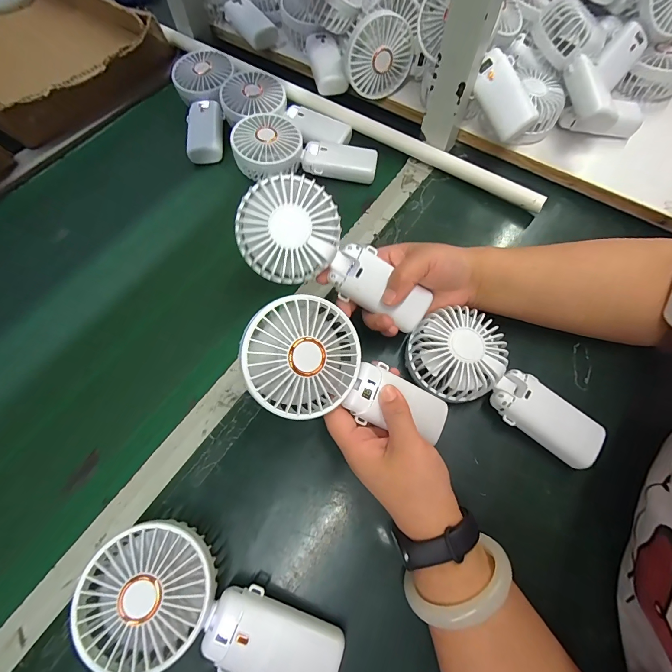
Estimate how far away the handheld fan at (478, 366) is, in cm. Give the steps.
Endpoints: (411, 331), (605, 436)
True size: about 20.4 cm
Size in pixels = sqrt((605 - 411)^2 + (436 - 331)^2) = 221 px
Focal length: about 350 px
Depth = focal length * true size / size in pixels = 350 * 20.4 / 221 = 32.3 cm
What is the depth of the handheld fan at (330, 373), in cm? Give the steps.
Endpoints: (241, 366), (446, 404)
True size: about 16.5 cm
Size in pixels = sqrt((446 - 241)^2 + (404 - 366)^2) = 208 px
Depth = focal length * true size / size in pixels = 350 * 16.5 / 208 = 27.8 cm
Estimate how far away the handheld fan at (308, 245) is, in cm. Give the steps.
Endpoints: (257, 182), (409, 333)
True size: about 18.5 cm
Size in pixels = sqrt((409 - 257)^2 + (333 - 182)^2) = 214 px
Depth = focal length * true size / size in pixels = 350 * 18.5 / 214 = 30.3 cm
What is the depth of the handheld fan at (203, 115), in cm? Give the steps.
Endpoints: (209, 50), (195, 164)
True size: about 16.0 cm
Size in pixels = sqrt((209 - 195)^2 + (164 - 50)^2) = 115 px
Depth = focal length * true size / size in pixels = 350 * 16.0 / 115 = 48.7 cm
